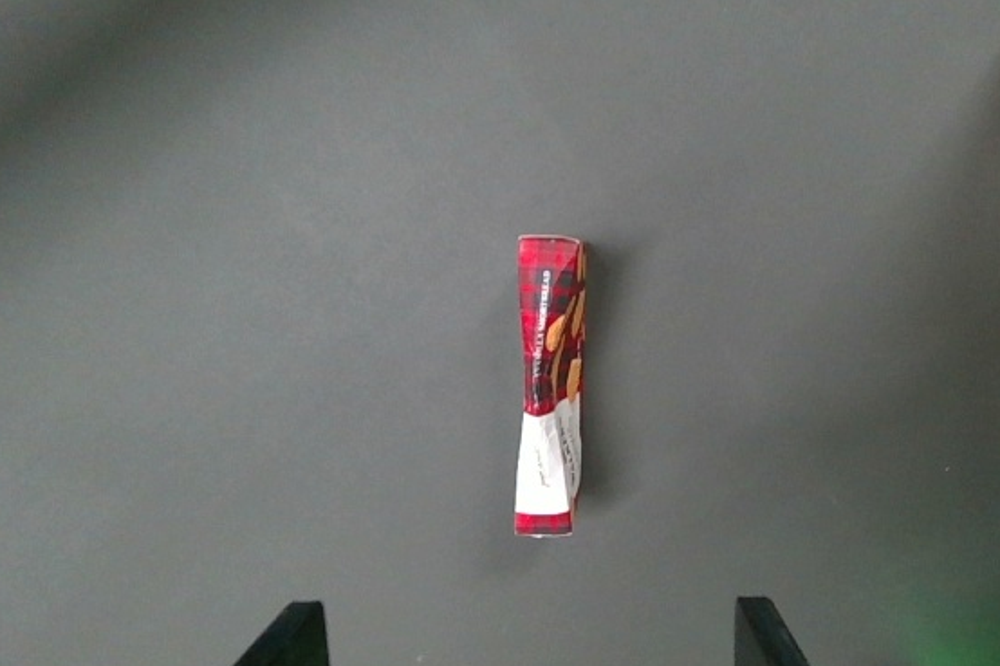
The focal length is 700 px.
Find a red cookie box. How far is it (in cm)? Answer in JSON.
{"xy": [547, 388], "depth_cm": 48.4}
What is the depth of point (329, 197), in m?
0.569
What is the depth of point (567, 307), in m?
0.488
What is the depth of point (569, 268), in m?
0.469
